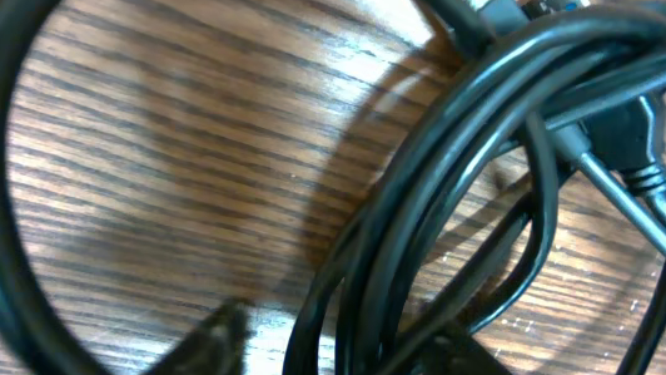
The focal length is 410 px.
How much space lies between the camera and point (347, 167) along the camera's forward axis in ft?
0.306

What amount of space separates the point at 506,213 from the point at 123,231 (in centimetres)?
9.0

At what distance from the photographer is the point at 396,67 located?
89 mm

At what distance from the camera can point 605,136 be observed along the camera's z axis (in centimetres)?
8.4

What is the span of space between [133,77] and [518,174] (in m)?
0.090

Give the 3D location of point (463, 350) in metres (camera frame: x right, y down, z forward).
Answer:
(0.022, 0.028, 0.070)

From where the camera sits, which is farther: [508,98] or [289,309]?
[289,309]

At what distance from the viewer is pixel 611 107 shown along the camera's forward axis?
78 millimetres

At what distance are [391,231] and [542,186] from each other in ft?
0.112

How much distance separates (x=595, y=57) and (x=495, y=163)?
0.031m

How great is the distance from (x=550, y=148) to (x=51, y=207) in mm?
105

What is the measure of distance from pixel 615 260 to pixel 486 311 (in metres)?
0.041

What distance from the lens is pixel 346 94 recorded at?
0.089 metres

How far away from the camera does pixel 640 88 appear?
75mm

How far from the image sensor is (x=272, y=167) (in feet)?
0.299

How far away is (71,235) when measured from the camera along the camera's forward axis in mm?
89

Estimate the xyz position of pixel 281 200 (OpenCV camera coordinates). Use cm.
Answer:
(-1.2, 0.3, 9.3)

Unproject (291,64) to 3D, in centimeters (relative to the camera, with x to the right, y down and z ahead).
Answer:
(-0.9, -2.6, 8.6)

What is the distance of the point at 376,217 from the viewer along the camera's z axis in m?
0.081
